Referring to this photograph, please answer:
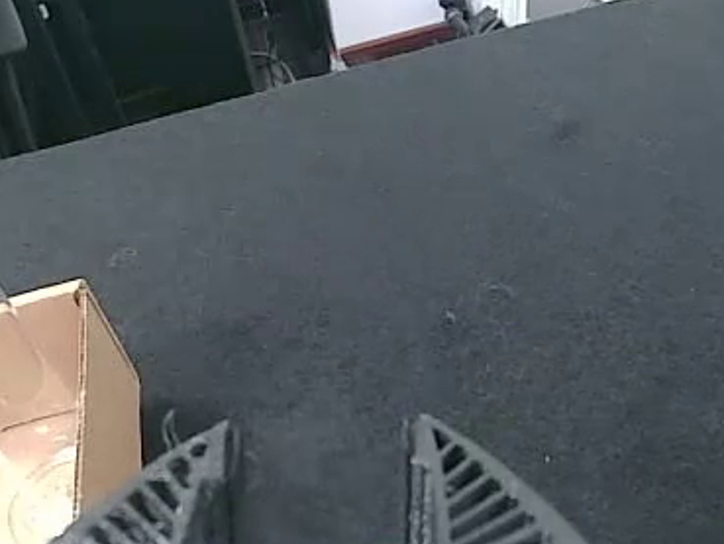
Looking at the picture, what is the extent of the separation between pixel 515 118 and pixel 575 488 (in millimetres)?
171

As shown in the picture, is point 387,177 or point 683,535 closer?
point 683,535

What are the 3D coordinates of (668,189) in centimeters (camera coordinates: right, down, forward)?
(10.9, -2.9, 32.5)

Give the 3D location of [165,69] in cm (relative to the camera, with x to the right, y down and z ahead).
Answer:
(-26.1, -26.8, 117.9)

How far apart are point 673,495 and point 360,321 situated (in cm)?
11.3

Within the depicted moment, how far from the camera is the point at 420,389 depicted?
27.8 centimetres

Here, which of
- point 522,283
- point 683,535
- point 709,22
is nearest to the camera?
point 683,535

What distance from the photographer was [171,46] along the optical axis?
3.814ft

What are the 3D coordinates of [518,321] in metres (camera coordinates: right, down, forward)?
(0.051, 0.016, 0.291)

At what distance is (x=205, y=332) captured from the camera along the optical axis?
1.024 ft

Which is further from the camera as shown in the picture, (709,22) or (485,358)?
(709,22)

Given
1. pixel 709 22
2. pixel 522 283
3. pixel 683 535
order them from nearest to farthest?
pixel 683 535 < pixel 522 283 < pixel 709 22

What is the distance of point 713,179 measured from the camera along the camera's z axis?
0.325m

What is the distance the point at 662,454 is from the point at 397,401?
0.077 m

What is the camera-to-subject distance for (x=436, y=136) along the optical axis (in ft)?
1.200

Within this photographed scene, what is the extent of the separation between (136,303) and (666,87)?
0.227 m

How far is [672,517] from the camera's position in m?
0.235

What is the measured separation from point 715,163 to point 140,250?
21.9 cm

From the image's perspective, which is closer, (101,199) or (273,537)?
(273,537)

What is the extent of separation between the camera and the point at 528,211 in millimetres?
327

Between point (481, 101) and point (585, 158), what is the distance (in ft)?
0.185

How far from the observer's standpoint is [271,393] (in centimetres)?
28.7

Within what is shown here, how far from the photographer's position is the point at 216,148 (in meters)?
0.389
